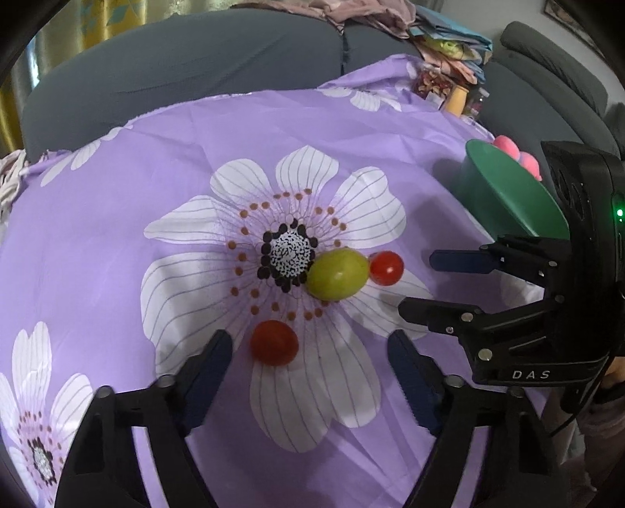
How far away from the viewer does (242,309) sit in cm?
15.3

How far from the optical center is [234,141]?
24.8cm

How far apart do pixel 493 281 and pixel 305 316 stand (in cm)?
17.6

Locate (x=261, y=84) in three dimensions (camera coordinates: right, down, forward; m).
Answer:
(-0.104, -0.382, 0.387)

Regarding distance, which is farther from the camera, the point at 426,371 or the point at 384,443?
the point at 384,443

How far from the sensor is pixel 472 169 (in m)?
0.202

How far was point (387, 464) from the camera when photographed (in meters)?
0.109

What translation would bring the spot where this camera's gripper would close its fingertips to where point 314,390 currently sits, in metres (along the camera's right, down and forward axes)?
(0.002, 0.042, 0.006)

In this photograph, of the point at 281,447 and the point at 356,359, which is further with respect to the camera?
the point at 356,359

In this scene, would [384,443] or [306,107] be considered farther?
[306,107]

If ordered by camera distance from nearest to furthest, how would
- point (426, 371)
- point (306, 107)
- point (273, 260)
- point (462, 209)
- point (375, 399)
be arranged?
point (426, 371) → point (375, 399) → point (273, 260) → point (462, 209) → point (306, 107)

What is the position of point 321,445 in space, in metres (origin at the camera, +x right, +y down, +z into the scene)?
(0.006, 0.106, 0.115)

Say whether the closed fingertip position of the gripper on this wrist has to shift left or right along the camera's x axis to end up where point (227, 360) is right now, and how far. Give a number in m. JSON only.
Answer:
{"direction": "left", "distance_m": 0.039}

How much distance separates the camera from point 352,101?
385mm

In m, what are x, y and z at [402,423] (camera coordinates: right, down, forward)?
(0.062, 0.105, 0.129)

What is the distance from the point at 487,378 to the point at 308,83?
0.595 metres

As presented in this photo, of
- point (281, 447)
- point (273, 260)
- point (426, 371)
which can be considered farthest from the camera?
point (273, 260)

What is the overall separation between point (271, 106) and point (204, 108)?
0.365ft

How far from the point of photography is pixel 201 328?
0.128 meters

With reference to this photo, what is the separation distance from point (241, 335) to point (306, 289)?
0.057m

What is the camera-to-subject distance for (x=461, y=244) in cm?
19.9

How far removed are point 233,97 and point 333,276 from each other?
39.4 centimetres

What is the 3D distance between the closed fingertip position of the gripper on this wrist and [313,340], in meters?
0.030

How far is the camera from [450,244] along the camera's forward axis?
20.1 cm

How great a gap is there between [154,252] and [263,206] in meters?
0.086

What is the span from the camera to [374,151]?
279 mm

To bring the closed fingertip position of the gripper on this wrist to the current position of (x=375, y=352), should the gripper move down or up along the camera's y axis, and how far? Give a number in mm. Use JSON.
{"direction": "down", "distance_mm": 25}
